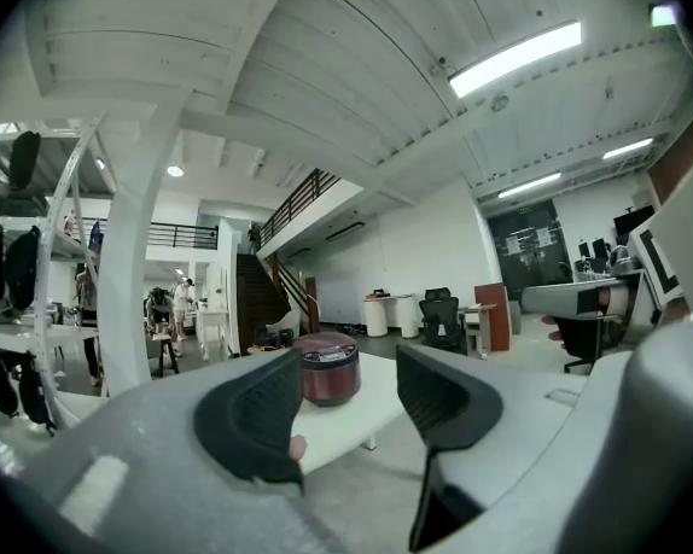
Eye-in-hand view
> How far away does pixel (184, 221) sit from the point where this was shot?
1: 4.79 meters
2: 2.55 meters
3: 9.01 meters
1
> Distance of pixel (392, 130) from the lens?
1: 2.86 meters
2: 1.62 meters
2
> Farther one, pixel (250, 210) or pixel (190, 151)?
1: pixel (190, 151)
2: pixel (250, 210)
2
